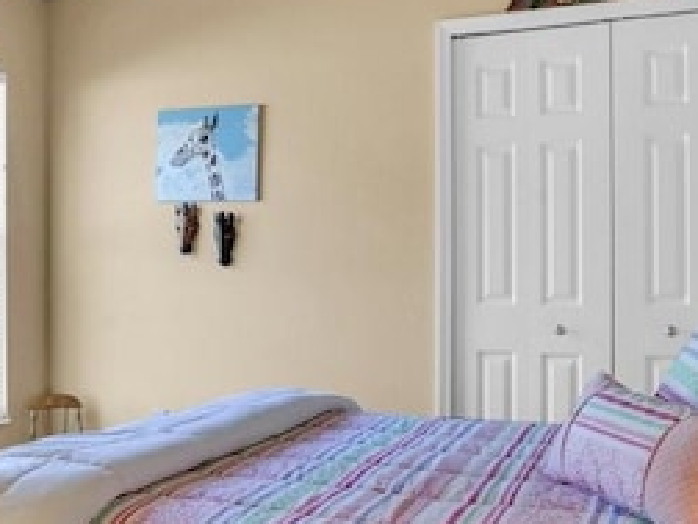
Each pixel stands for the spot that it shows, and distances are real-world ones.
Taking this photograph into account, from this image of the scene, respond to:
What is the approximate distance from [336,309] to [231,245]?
578mm

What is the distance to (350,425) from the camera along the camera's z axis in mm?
2714

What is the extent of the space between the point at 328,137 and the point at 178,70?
833mm

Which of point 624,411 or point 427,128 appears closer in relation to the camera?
point 624,411

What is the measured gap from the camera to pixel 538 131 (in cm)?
364

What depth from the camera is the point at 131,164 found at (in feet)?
14.1

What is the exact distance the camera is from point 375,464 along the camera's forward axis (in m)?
2.18

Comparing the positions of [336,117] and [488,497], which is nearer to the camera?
[488,497]

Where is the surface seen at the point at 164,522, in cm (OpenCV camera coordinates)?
(-35, 49, 171)

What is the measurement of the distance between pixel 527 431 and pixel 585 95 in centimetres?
153

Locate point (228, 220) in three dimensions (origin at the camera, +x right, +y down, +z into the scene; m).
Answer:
(-0.55, -0.19, 4.06)

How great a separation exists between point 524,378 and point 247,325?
1.23 metres

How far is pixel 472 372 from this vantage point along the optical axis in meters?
3.75

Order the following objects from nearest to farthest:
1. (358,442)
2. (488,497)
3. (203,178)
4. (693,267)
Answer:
(488,497) < (358,442) < (693,267) < (203,178)

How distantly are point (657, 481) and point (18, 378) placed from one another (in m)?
3.36

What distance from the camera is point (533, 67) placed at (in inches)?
144

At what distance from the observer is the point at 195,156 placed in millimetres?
4116

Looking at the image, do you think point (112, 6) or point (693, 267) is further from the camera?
point (112, 6)

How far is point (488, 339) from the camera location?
3717 mm

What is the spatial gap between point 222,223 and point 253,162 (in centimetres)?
31

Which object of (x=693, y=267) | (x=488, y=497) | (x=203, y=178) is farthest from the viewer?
(x=203, y=178)

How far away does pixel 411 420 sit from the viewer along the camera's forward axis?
280 cm

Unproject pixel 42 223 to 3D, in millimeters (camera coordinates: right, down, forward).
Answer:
(-1533, -196, 4425)
